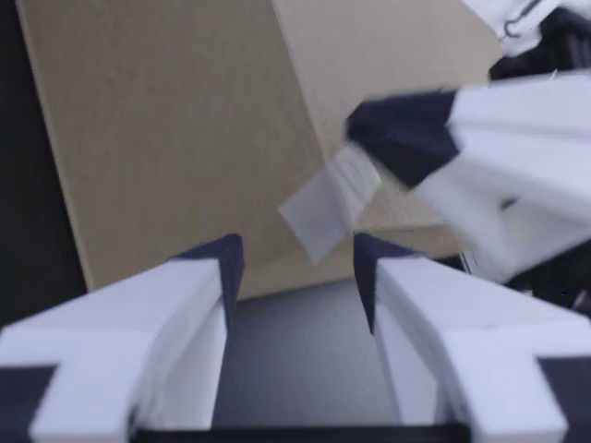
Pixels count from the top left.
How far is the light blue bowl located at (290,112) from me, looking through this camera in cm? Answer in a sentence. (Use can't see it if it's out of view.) can't see it
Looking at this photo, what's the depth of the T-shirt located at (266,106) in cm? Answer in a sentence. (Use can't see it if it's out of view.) can't see it
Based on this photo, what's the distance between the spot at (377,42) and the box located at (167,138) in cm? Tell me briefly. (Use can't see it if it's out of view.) Just about 10.4 cm.
